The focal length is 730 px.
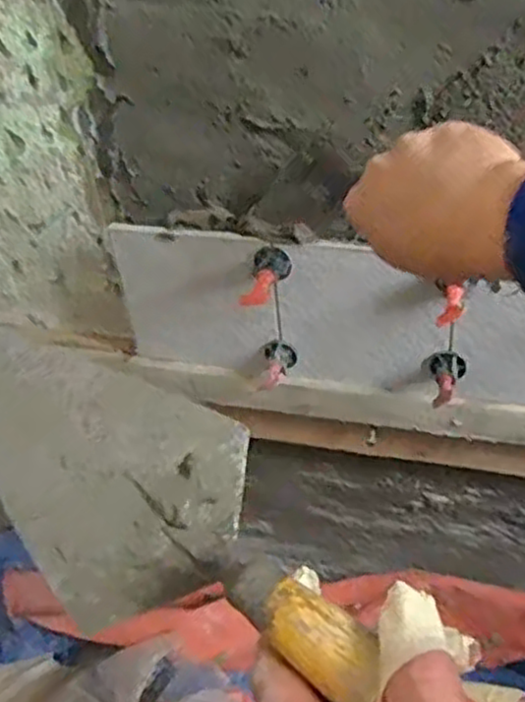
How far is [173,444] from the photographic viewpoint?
33.8 cm

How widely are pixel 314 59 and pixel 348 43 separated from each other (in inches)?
1.05

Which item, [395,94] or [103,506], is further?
[395,94]

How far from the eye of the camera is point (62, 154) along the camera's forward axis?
639mm

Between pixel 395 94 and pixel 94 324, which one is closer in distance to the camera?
pixel 395 94

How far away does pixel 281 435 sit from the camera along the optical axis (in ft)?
2.500

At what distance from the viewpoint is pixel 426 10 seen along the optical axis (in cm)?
46.7

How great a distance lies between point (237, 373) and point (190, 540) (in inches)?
14.95

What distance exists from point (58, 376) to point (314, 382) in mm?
378

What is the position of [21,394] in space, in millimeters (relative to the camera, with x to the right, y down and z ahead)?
(-107, 19, 328)

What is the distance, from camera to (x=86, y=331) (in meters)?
0.777

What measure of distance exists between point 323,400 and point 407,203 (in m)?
0.321

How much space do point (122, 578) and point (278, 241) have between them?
0.347 meters

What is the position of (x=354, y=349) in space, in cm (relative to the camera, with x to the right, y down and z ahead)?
(8.2, -0.2, 65.2)

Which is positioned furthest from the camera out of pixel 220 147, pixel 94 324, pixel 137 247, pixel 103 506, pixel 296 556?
pixel 296 556

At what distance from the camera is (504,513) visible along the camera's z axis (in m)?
0.786

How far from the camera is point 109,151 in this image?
614mm

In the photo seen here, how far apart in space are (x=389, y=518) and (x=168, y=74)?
0.547 m

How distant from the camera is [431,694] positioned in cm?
22.7

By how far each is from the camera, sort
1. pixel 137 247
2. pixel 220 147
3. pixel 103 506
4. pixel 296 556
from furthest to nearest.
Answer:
1. pixel 296 556
2. pixel 137 247
3. pixel 220 147
4. pixel 103 506

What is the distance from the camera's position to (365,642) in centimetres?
25.9

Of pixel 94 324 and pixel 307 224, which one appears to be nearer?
pixel 307 224

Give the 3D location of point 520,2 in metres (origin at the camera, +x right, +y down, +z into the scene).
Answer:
(0.161, -0.218, 0.446)
